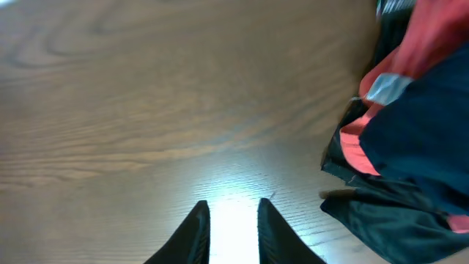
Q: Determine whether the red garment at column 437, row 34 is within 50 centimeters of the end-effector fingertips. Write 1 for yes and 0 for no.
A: 1
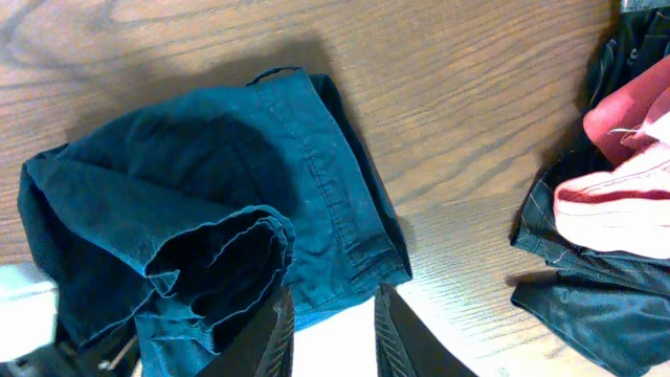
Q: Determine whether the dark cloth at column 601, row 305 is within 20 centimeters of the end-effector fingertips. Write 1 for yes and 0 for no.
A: 0
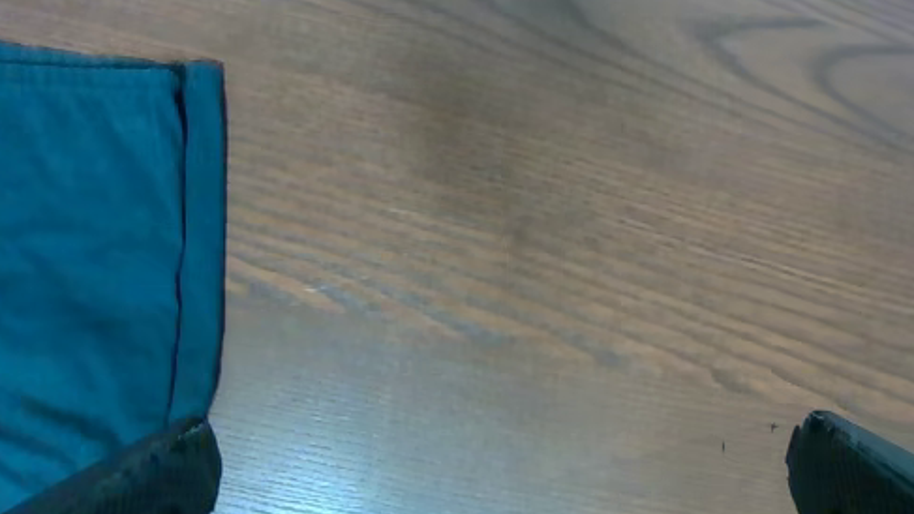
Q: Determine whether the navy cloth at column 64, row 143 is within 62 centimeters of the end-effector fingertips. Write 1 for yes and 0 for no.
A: 1
